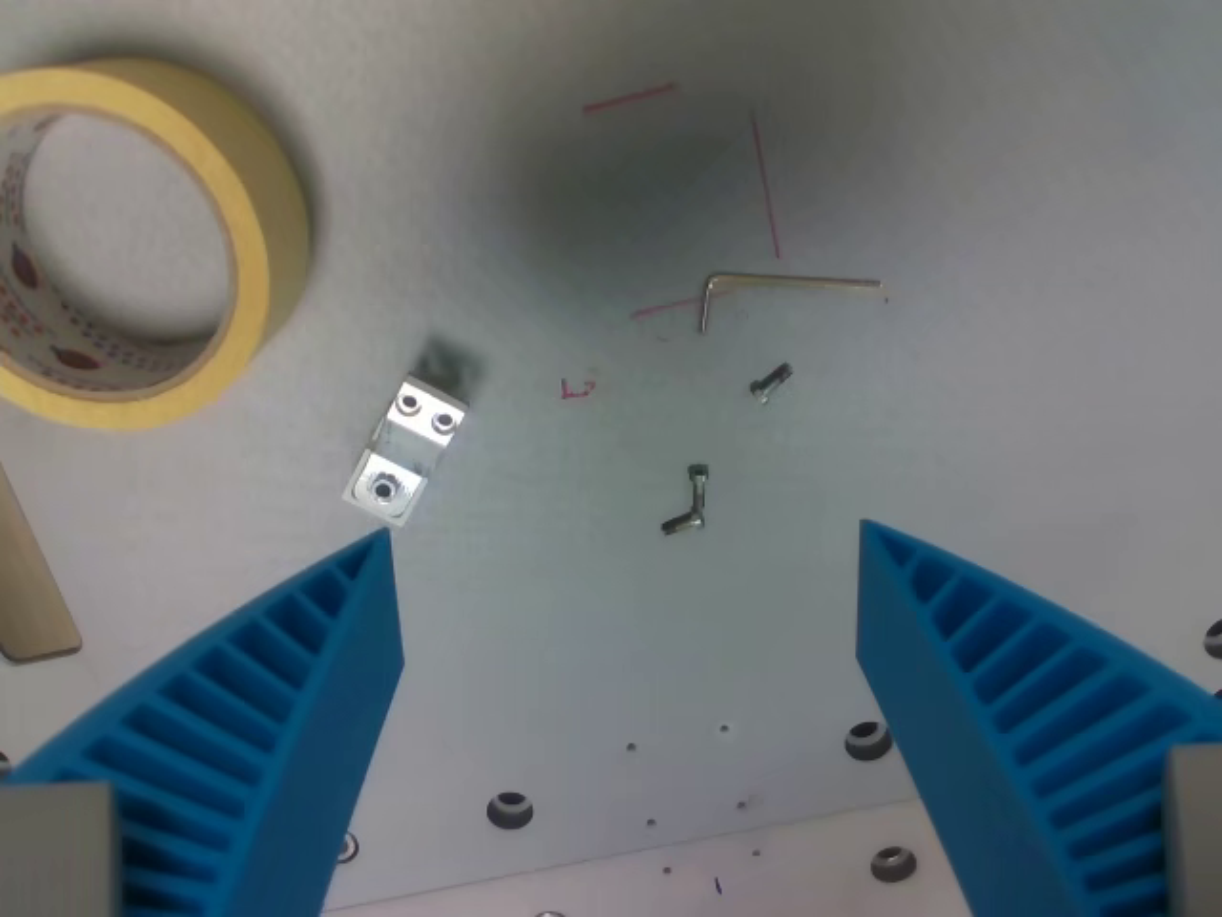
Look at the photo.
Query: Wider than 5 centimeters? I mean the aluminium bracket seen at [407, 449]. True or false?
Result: false
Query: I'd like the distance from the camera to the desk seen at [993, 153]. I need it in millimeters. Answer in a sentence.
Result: In camera coordinates, the desk seen at [993, 153] has a depth of 355 millimeters.
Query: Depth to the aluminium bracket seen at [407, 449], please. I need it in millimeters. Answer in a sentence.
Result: Relative to the camera, the aluminium bracket seen at [407, 449] sits at a depth of 361 millimeters.
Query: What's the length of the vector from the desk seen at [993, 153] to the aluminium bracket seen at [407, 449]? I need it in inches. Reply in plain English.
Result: Straight-line distance, the desk seen at [993, 153] to the aluminium bracket seen at [407, 449]: 7.9 inches.
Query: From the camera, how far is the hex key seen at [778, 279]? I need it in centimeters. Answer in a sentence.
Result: The distance between the lens and the hex key seen at [778, 279] is 36.9 centimeters.
